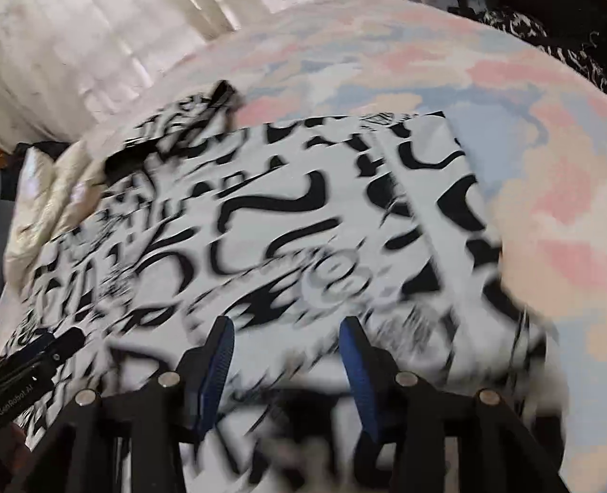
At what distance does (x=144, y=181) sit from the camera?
0.398m

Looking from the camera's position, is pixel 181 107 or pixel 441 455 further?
pixel 181 107

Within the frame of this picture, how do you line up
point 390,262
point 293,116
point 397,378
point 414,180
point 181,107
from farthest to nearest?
1. point 181,107
2. point 293,116
3. point 414,180
4. point 390,262
5. point 397,378

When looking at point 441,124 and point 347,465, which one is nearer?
point 347,465

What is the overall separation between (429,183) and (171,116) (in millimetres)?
469

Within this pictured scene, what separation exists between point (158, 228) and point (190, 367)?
29.1 cm

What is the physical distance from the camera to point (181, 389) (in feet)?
0.238

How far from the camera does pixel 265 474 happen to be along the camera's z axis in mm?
127

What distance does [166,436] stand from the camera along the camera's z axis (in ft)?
0.174

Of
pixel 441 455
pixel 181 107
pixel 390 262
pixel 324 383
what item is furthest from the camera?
pixel 181 107

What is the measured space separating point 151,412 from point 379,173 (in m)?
0.232

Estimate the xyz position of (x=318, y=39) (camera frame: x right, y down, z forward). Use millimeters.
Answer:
(38, -443, 511)

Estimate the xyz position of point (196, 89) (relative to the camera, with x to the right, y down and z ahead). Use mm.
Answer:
(-259, -388, 610)

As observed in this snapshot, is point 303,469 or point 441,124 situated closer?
point 303,469

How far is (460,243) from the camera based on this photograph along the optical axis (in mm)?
164

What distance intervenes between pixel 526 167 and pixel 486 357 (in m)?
0.166

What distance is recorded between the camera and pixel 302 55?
1.581 ft

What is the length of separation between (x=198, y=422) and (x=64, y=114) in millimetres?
1639

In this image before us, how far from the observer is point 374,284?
17.8 centimetres

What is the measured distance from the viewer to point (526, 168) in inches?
7.27

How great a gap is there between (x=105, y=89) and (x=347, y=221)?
148.8 centimetres

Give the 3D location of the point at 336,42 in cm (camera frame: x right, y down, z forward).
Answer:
(7.0, -39.5, 46.6)

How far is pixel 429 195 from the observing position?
20.0 centimetres
